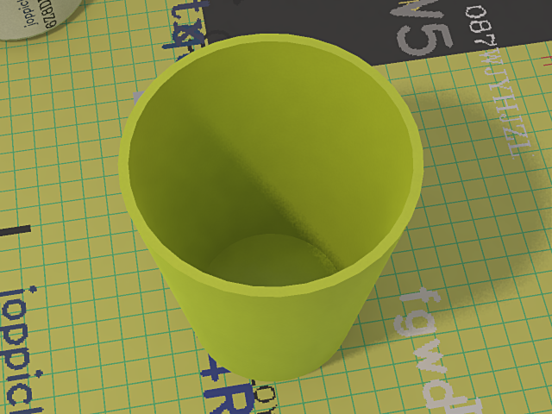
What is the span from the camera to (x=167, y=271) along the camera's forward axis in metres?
0.305

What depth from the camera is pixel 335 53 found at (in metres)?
0.326

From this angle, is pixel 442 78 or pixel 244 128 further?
pixel 442 78

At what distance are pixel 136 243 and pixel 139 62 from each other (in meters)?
0.088

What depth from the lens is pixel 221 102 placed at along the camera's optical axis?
1.134 ft

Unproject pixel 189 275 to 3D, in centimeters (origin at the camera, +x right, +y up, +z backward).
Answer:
(-2.4, -1.9, -29.0)

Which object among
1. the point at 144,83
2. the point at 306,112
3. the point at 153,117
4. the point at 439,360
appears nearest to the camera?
the point at 153,117

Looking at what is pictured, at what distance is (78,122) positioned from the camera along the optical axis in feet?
1.458

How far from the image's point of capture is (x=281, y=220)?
0.408m

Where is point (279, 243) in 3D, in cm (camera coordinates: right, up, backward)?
(0.1, -1.4, -41.4)

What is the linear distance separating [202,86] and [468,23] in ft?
0.585

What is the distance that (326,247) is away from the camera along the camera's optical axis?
1.336 feet

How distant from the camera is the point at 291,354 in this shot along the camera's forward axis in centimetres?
35.3

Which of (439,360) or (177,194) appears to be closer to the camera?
(177,194)

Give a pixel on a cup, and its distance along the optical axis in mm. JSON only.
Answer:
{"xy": [271, 194], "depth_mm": 394}

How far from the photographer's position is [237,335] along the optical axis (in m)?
0.333

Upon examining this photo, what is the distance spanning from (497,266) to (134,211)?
0.172 meters

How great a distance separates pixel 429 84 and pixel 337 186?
10.2cm
